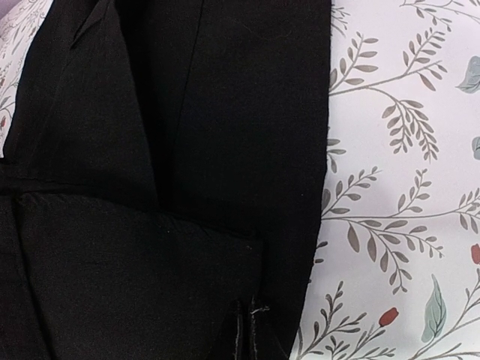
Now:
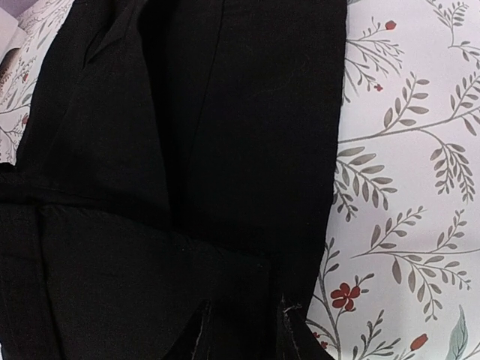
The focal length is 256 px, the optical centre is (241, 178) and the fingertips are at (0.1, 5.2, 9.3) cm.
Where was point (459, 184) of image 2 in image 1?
[418, 141]
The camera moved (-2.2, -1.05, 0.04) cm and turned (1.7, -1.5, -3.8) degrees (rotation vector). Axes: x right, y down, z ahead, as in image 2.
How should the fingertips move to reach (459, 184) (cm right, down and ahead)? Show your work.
Same point in image 1: (418, 141)
Lens distortion: too large to triangulate
Depth ≈ 8.9 cm
Right of the camera ≈ 10.1 cm
Down from the camera ≈ 0.2 cm
Offset = (right, down, depth) - fingertips = (10.1, 0.2, 8.9) - (0.1, 5.2, 9.3) = (10.0, -5.0, -0.4) cm
Between the fingers? no
